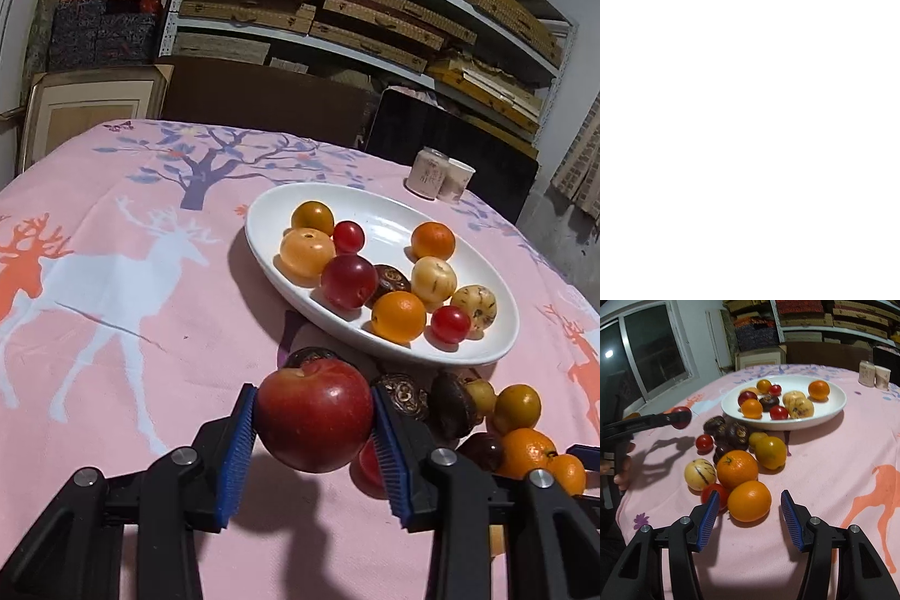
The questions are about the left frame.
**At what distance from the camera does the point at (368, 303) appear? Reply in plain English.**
The scene depth at the point at (368, 303) is 247 mm.

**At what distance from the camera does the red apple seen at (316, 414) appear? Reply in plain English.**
The scene depth at the red apple seen at (316, 414) is 96 mm.

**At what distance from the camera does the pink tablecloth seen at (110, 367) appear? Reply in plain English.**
The scene depth at the pink tablecloth seen at (110, 367) is 159 mm.

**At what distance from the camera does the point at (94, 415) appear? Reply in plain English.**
The scene depth at the point at (94, 415) is 134 mm.

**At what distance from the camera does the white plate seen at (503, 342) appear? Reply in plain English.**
The scene depth at the white plate seen at (503, 342) is 230 mm.

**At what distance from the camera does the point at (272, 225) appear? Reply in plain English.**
The scene depth at the point at (272, 225) is 293 mm.

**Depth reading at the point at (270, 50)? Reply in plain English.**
The point at (270, 50) appears at a camera distance of 1131 mm.

